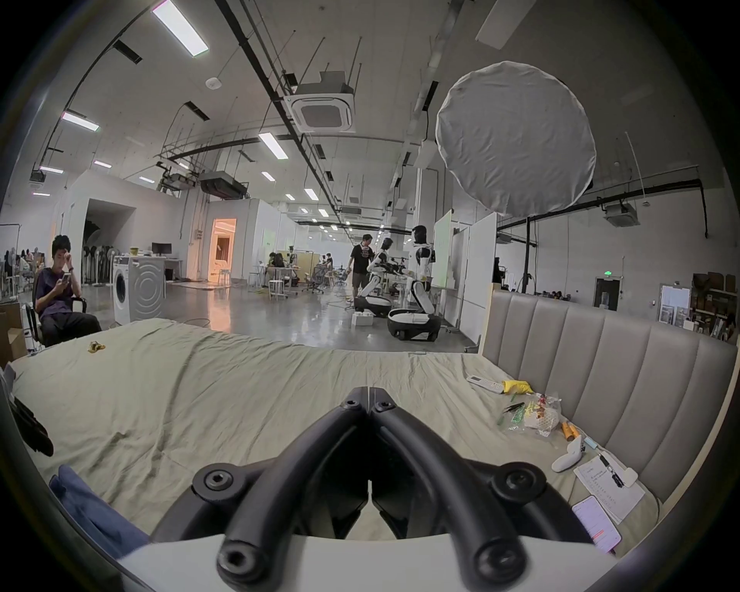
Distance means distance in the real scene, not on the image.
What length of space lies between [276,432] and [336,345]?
2122 millimetres

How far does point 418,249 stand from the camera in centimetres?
273.8

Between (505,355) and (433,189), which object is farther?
(433,189)

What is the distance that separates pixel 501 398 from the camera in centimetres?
59.4

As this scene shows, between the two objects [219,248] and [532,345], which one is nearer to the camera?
[532,345]

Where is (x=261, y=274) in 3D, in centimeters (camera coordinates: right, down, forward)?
(-334.6, -67.6, 621.2)

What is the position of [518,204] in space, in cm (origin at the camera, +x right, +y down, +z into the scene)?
(77.8, -48.3, 91.6)

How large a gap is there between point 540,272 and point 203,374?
8.423 m

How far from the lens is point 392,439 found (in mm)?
71

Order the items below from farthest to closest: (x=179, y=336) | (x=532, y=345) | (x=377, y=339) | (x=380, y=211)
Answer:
(x=380, y=211)
(x=377, y=339)
(x=179, y=336)
(x=532, y=345)

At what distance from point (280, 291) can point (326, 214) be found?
11.586ft

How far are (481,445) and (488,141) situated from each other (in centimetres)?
121.6

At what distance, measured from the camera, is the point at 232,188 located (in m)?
5.578

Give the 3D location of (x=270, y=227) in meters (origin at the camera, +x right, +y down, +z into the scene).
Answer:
(-3.440, -2.386, 6.800)

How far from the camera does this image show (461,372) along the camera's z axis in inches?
31.94

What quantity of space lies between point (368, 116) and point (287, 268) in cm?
475.9

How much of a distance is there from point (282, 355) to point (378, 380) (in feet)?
1.322

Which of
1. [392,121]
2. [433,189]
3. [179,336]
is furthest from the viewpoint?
[433,189]

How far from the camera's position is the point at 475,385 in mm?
695

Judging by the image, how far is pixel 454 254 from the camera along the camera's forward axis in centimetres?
390.1

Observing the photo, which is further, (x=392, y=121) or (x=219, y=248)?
(x=219, y=248)

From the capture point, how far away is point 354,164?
6.555 metres

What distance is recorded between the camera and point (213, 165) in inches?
204.58
